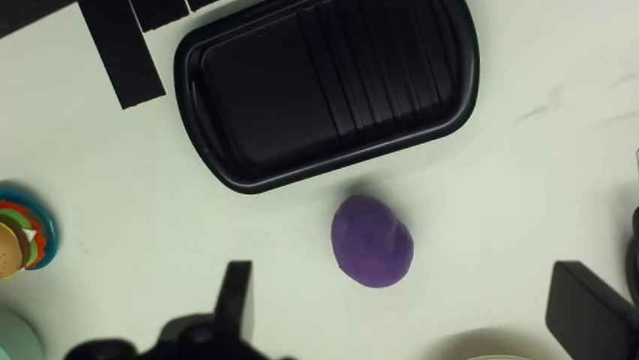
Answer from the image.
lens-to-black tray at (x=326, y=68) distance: 19.2in
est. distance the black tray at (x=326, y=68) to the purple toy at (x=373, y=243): 6.2in
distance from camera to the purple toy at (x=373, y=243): 18.5in
